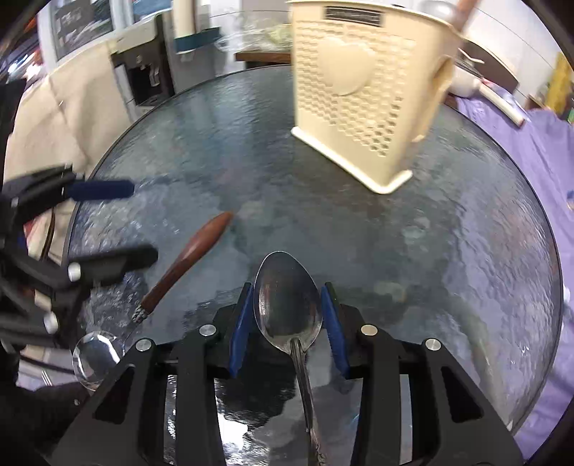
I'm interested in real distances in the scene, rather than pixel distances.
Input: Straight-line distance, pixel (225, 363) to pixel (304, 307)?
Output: approximately 5.9 cm
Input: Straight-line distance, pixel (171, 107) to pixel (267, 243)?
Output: approximately 35.1 cm
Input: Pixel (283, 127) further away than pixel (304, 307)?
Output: yes
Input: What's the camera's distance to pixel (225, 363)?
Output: approximately 6.4 cm
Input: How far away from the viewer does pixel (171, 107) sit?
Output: approximately 32.0 cm
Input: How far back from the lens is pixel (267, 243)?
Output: approximately 15.8 cm
